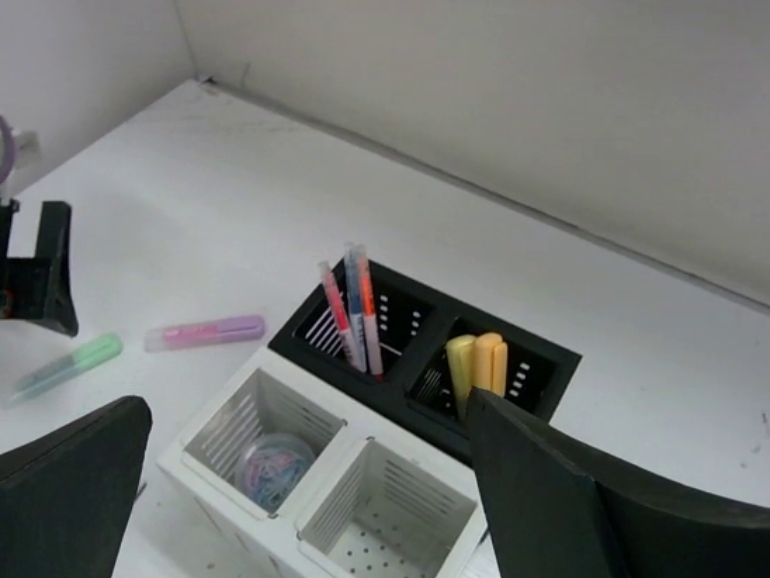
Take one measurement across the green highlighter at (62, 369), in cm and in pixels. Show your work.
True size ≈ 11.6 cm
Opposite edges: (10, 395), (121, 340)
Size in pixels = √((121 − 10)² + (395 − 340)²) = 124 px
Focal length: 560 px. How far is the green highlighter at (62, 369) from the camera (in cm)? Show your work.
Depth = focal length × true size / size in pixels = 560 × 11.6 / 124 = 52.4 cm
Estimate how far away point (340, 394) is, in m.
0.36
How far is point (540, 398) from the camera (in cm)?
35.6
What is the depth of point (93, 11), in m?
0.72
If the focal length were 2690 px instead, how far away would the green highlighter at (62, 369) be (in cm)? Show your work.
Depth = focal length × true size / size in pixels = 2690 × 11.6 / 124 = 251.6 cm
